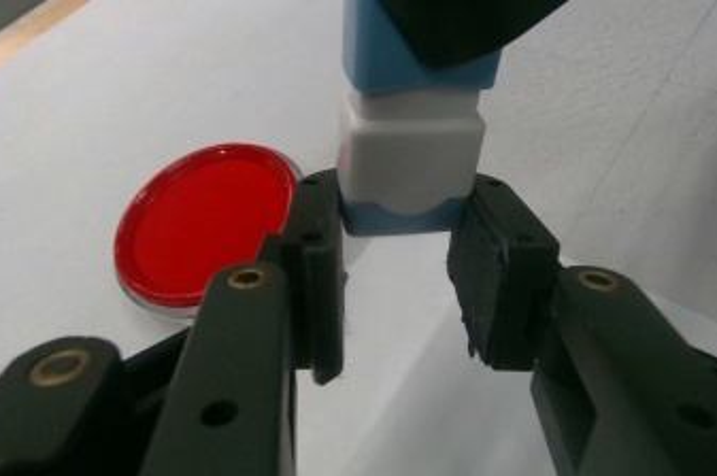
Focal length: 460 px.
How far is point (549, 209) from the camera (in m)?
0.164
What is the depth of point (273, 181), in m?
0.183
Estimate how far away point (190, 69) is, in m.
0.266
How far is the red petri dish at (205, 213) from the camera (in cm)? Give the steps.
Real size ~ 7.7 cm
Edge pixels: (128, 293), (271, 151)
Apparent size = sqrt((271 - 128)**2 + (293 - 151)**2) = 202 px
Distance from the camera = focal length * real size / apparent size = 460 * 7.7 / 202 = 17.5 cm
